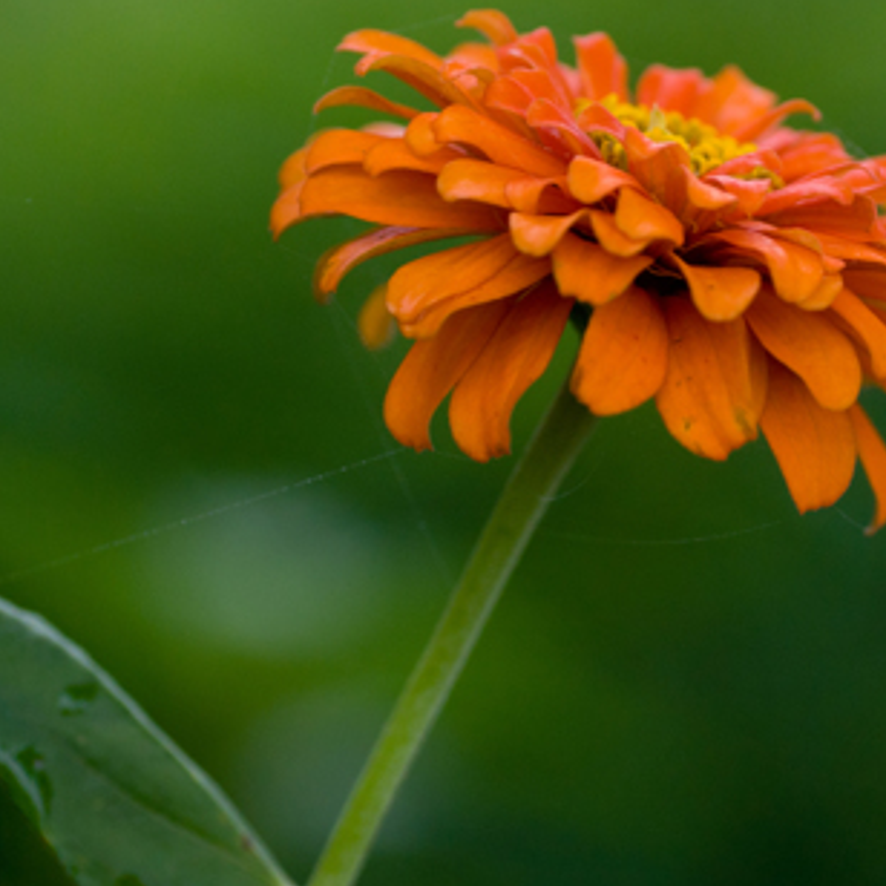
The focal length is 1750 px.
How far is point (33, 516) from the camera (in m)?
0.263
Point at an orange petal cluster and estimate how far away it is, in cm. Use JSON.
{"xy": [640, 245], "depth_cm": 14.6}
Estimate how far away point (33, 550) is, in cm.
26.1
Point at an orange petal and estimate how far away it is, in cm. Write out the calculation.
Position in the image: (378, 202)
Endpoints: (280, 197), (501, 214)
Size in pixels = sqrt((501 - 280)^2 + (214 - 197)^2) = 222 px
Physical size ≈ 2.0 cm
Distance = focal length * physical size / size in pixels = 1750 * 2.0 / 222 = 15.8 cm
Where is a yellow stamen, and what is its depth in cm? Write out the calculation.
Position in the image: (671, 133)
Endpoints: (576, 110), (772, 174)
Size in pixels = sqrt((772 - 576)^2 + (174 - 110)^2) = 206 px
Physical size ≈ 2.2 cm
Distance = focal length * physical size / size in pixels = 1750 * 2.2 / 206 = 18.7 cm
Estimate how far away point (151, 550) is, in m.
0.270
